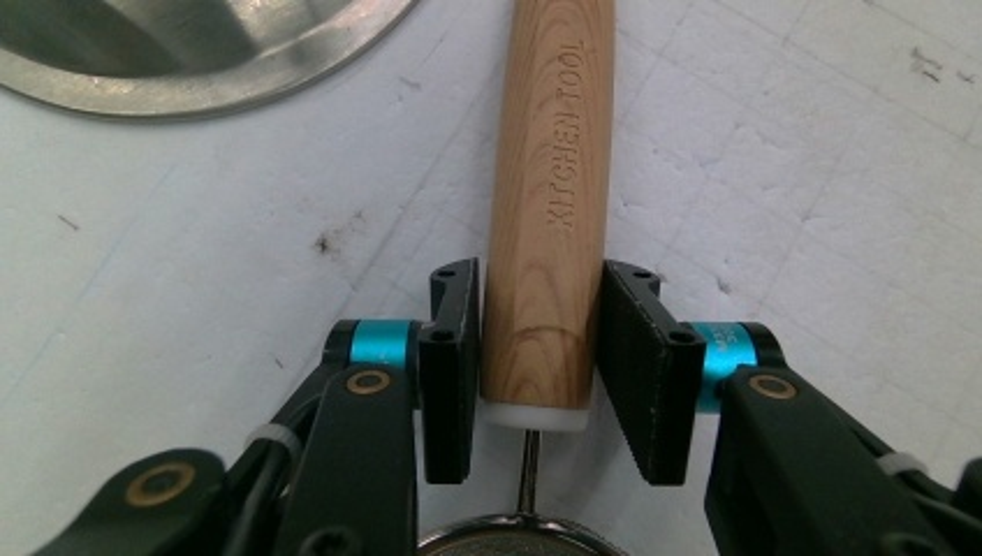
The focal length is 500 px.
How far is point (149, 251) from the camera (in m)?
0.11
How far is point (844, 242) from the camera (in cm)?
11.4
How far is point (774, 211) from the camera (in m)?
0.12
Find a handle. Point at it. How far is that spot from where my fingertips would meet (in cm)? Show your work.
Where the fingertips would meet: at (534, 311), depth ≈ 11.4 cm
Handle: at (554, 142), depth ≈ 8.6 cm
Ahead = object depth - fingertip depth = 8.6 - 11.4 = -2.8 cm
Right of the fingertips ≈ 0.1 cm
Down from the fingertips ≈ -3.1 cm
Distance = √(ahead² + right² + down²) = √((-2.8)² + 0.1² + (-3.1)²) = 4.2 cm
